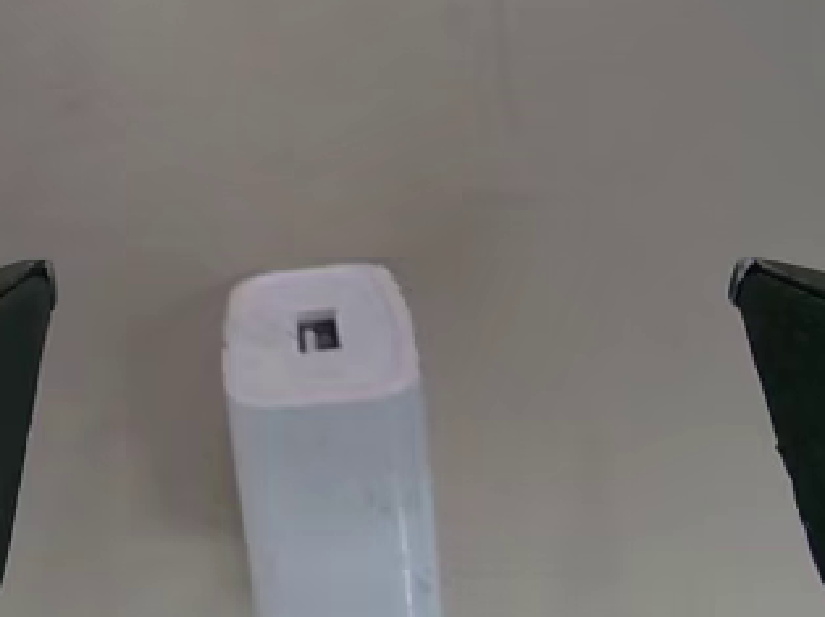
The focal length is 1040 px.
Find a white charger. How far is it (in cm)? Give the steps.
Pixel: (332, 489)
Edge pixels: (239, 511), (432, 490)
Span in the image = sqrt((432 - 239)^2 + (511 - 490)^2) = 194 px
Real span: about 2.3 cm
Depth = focal length * real span / span in the image = 1040 * 2.3 / 194 = 12.3 cm
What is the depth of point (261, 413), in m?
0.118
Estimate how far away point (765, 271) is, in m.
0.099
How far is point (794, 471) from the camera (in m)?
0.093
